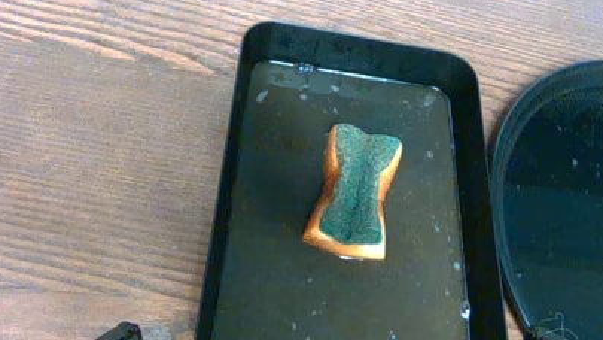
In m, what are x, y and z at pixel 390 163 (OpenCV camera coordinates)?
(0.063, -0.005, 0.340)

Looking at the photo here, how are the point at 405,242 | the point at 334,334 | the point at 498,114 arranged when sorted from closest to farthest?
the point at 334,334
the point at 405,242
the point at 498,114

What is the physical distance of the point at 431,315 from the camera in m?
0.323

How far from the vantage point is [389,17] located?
0.449 meters

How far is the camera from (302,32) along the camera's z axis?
38.5cm

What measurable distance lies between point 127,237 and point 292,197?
113mm

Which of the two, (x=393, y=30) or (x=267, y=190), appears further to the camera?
(x=393, y=30)

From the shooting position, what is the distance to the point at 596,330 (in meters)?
0.332

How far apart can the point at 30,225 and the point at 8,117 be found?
3.34 inches

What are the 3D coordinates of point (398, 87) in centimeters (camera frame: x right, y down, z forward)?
(8.2, -7.0, 40.7)

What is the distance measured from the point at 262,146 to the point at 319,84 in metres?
0.076

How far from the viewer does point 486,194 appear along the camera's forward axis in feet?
1.121

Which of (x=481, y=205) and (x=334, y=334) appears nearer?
(x=334, y=334)

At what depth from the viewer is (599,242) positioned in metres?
0.367

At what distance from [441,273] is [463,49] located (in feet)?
0.724

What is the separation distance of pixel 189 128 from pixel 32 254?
13.1cm

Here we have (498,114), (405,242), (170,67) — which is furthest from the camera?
(498,114)

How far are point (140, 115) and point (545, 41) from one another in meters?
0.385

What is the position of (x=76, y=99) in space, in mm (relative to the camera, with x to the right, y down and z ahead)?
(-163, -51, 362)

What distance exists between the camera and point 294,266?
32.6 centimetres

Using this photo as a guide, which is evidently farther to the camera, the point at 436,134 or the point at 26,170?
the point at 436,134

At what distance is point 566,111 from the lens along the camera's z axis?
42.2 centimetres

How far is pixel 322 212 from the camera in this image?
320mm
